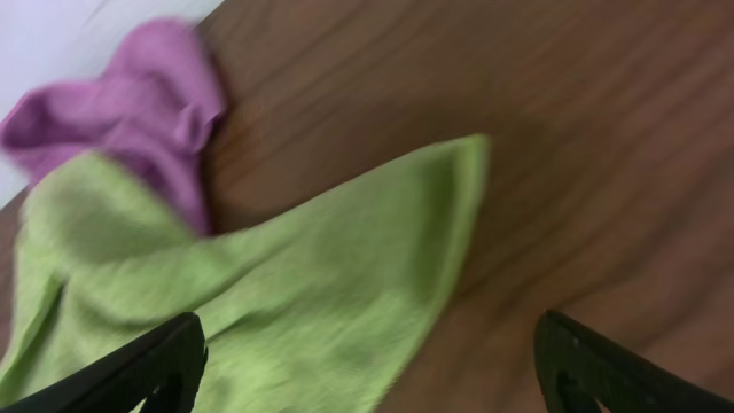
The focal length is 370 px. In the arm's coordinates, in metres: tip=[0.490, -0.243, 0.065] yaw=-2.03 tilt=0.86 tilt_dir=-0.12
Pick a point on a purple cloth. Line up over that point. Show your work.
Purple cloth: pixel (139, 115)
Spot straight below the gripper: (424, 344)
Error right in the image ~ -0.147 m
Error up in the image ~ 0.122 m
Image right, in the arm's axes = (cos(yaw), sin(yaw)) = (cos(-2.03), sin(-2.03)) = (-0.443, -0.896)
Image up, in the arm's axes = (-sin(yaw), cos(yaw)) = (0.896, -0.443)
Move = error right * image right + error up * image up = -0.147 * (-0.443, -0.896) + 0.122 * (0.896, -0.443) = (0.174, 0.078) m
New position = tip + move = (0.490, -0.243) + (0.174, 0.078) = (0.664, -0.165) m
Length of the move = sqrt(0.174**2 + 0.078**2) = 0.191 m
Lined up before moving (within 0.02 m)? 0.191 >= 0.02, so no
